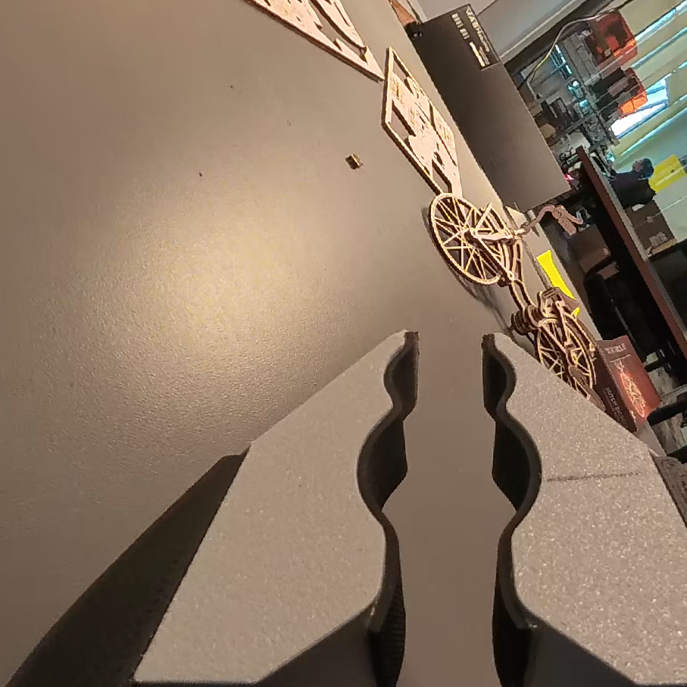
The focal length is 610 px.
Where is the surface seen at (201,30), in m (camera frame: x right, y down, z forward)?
(-0.051, -0.124, 0.271)

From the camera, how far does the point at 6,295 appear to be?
0.139m

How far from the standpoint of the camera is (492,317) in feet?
1.289

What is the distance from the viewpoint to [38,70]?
0.183 meters

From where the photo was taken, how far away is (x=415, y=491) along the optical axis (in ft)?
0.702

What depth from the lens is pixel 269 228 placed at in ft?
0.759

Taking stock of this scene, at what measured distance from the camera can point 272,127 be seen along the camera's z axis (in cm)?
27.7

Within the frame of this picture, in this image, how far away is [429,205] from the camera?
38.6cm

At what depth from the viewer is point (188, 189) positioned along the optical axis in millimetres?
206

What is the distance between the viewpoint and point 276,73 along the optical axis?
312 millimetres
